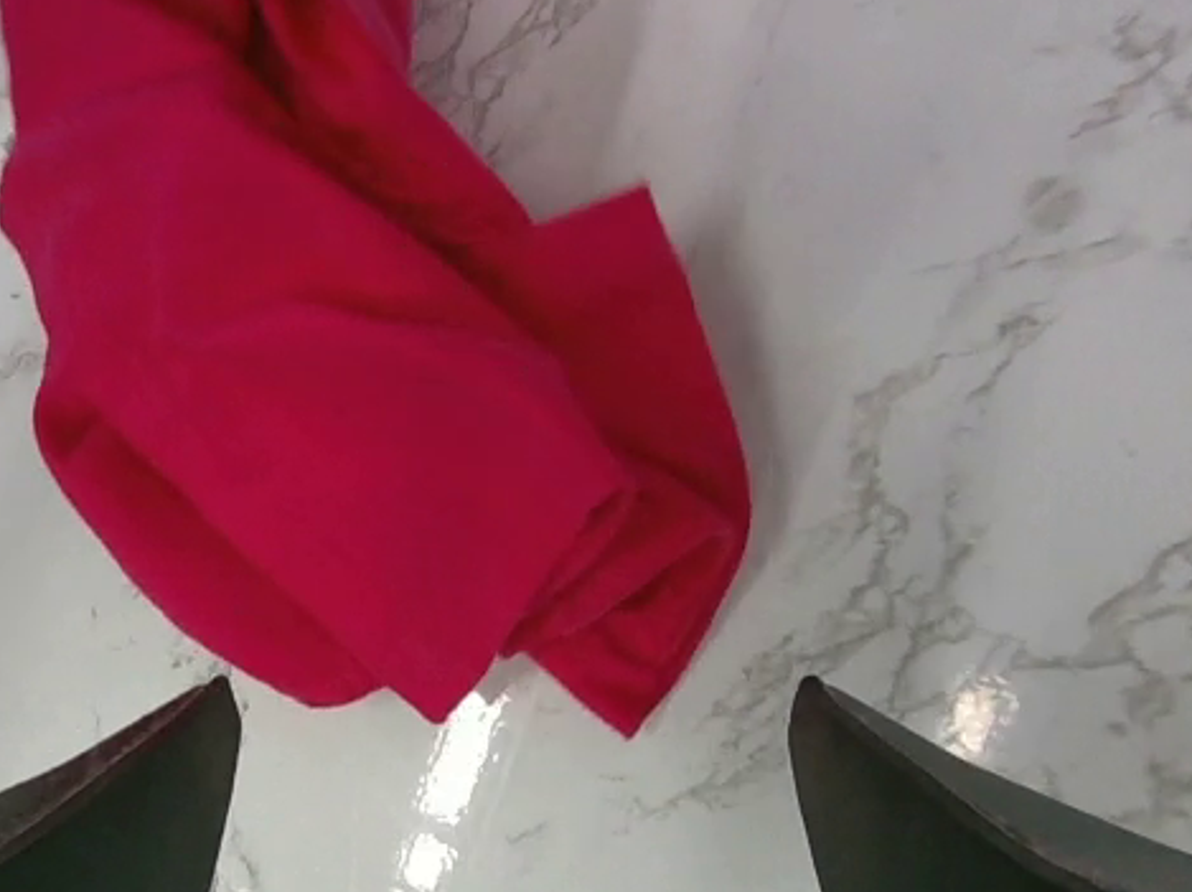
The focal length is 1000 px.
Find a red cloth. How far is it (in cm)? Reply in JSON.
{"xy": [395, 430], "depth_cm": 23.0}
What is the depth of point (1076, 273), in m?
0.24
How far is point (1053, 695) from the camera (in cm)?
24.0
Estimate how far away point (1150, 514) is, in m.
0.23
